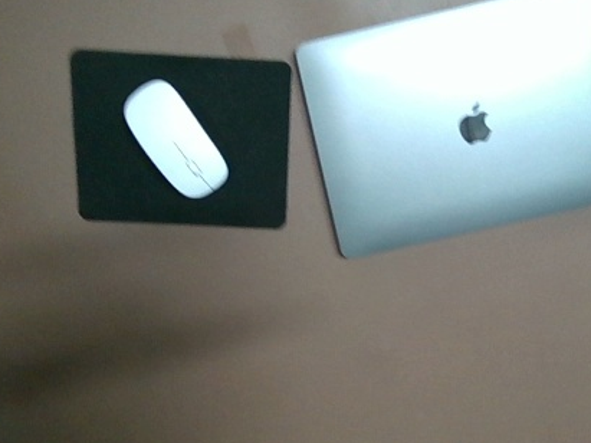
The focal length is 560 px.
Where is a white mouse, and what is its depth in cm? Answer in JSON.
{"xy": [168, 133], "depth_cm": 51.2}
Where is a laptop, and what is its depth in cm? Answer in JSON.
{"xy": [462, 120], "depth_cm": 53.3}
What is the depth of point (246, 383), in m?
0.610
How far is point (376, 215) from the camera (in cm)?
55.7
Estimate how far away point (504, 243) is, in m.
0.576
